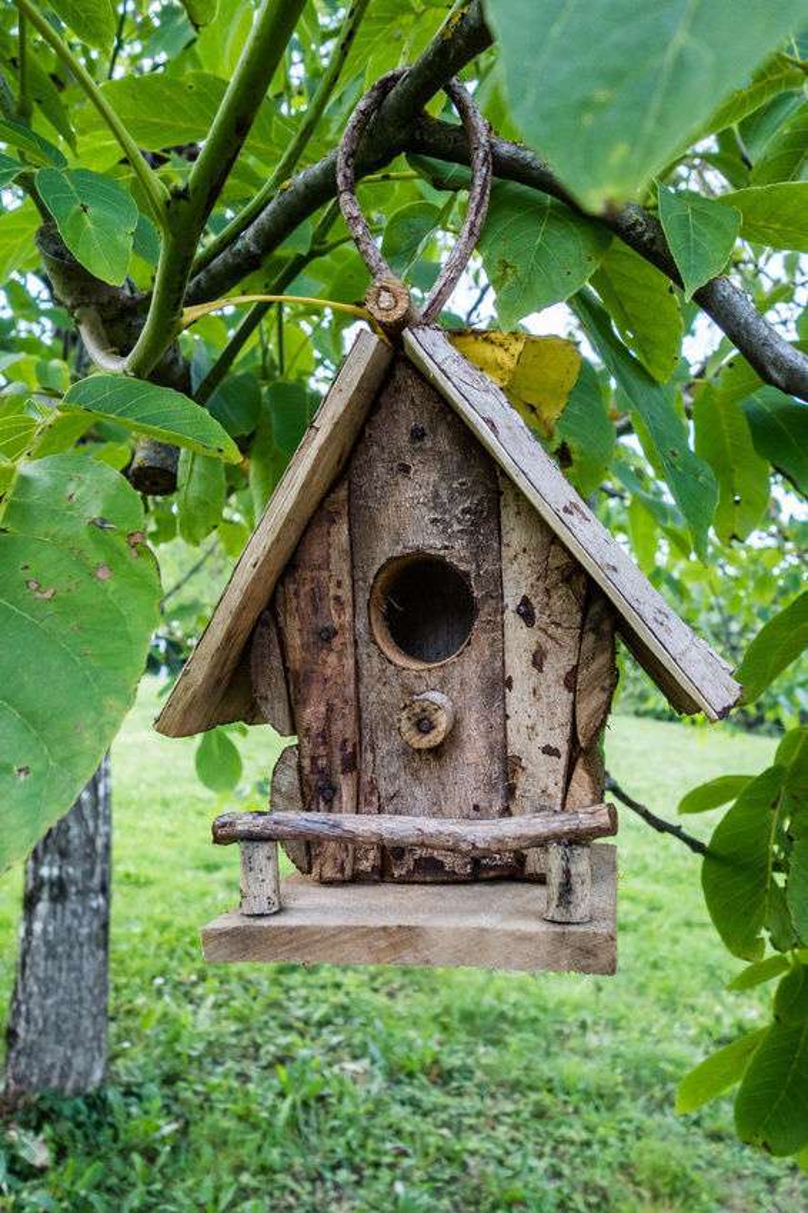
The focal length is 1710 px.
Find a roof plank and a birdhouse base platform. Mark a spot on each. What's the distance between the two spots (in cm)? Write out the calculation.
Roof plank: pixel (578, 530), depth ≈ 64.6 cm
Birdhouse base platform: pixel (427, 926), depth ≈ 63.7 cm
Difference in the image plane ≈ 15.9 cm
Depth difference = 64.6 - 63.7 = 0.9 cm
Total distance = sqrt(difference in the image plane^2 + depth difference^2) = sqrt(15.9^2 + 0.9^2) = 15.9 cm
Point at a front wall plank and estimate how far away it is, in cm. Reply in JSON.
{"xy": [457, 526], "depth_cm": 71.6}
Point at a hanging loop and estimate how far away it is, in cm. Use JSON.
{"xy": [357, 219], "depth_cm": 66.3}
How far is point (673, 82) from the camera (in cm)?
35.6
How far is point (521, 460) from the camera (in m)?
0.652
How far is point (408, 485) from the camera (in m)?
0.721
